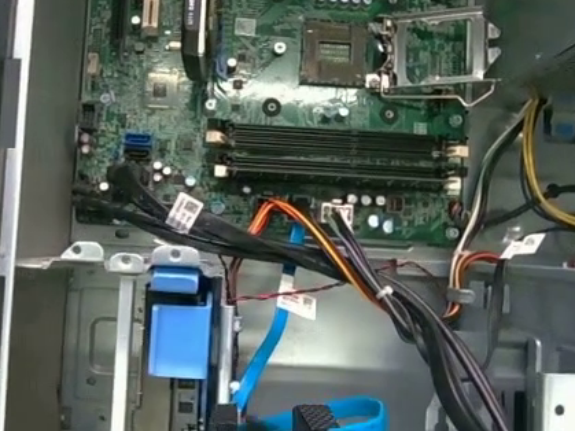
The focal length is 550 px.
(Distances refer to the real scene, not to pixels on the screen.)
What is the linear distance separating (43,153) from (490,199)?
0.276 metres

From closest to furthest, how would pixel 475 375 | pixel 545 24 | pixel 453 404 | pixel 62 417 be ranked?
pixel 453 404
pixel 475 375
pixel 545 24
pixel 62 417

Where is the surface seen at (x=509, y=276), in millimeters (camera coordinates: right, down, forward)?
(115, 32, 297)

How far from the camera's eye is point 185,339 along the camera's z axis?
195 mm

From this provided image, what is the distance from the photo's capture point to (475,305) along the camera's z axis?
1.079ft

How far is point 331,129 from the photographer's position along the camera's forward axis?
34.2cm

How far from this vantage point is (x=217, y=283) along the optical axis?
0.208m

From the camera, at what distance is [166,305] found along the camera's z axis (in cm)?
19.4

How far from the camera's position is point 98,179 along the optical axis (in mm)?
330

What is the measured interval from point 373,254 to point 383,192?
4.0 cm

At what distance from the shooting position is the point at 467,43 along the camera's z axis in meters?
0.358

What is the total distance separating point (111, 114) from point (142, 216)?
91mm

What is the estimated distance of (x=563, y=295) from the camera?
253 millimetres

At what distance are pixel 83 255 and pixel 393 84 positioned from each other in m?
0.235

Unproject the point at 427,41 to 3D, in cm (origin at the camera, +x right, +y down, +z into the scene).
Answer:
(8.9, -11.1, 36.0)

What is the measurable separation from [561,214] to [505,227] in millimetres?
47

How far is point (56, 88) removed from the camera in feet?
0.912

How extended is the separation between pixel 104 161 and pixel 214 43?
100 mm

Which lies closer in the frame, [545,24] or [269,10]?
[545,24]

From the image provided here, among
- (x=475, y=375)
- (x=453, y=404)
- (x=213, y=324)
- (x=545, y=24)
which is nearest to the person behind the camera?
(x=213, y=324)

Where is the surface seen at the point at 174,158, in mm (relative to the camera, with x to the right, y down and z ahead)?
(-71, -36, 336)

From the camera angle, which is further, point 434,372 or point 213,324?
point 434,372

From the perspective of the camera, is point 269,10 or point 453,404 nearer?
point 453,404
